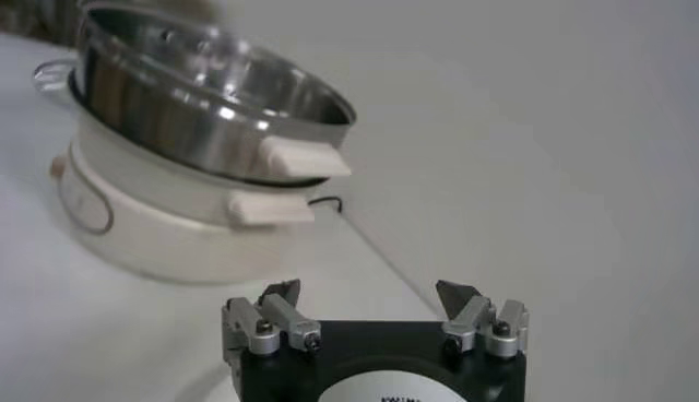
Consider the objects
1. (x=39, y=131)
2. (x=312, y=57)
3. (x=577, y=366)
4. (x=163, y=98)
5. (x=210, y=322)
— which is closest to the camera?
(x=163, y=98)

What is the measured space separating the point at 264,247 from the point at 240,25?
0.722m

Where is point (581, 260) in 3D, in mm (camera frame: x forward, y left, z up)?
(439, -282, -72)

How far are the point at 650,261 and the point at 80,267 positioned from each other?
0.610m

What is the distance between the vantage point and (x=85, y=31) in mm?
294

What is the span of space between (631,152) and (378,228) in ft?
1.239

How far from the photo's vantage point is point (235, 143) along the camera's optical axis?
0.990 ft

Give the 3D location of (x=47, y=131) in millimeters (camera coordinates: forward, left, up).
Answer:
(517, 447, 103)

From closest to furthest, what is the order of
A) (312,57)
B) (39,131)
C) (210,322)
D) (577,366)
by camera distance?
(210,322) < (577,366) < (39,131) < (312,57)

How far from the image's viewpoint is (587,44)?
0.417 m

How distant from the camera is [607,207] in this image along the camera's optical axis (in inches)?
16.43

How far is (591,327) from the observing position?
17.23 inches

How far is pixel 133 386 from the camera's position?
290mm

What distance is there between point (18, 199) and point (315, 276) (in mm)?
355

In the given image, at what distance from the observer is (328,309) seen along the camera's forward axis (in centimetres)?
46.3

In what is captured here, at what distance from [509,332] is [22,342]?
0.358 metres

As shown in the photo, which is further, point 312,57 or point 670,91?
point 312,57

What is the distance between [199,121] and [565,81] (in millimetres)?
418

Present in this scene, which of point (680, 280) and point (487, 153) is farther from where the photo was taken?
point (487, 153)

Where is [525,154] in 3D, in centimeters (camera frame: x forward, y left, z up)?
(46.8, -22.6, 6.3)

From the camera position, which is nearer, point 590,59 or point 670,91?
point 670,91

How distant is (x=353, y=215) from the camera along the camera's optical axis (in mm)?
681

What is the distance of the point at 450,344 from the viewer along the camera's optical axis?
0.147 metres
